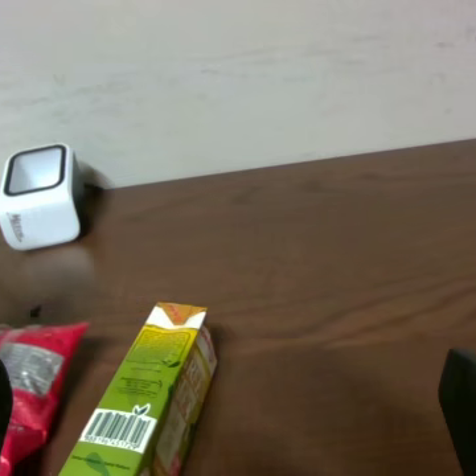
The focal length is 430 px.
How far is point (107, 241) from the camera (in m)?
0.50
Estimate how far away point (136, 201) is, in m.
0.58
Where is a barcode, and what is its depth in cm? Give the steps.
Pixel: (117, 429)
Opposite edges: (114, 446), (121, 411)
Apparent size = √((121 - 114)² + (446 - 411)²) = 36 px
Actual size ≈ 1.8 cm
Distance = focal length · actual size / apparent size = 430 · 1.8 / 36 = 21.5 cm
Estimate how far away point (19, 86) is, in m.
0.56
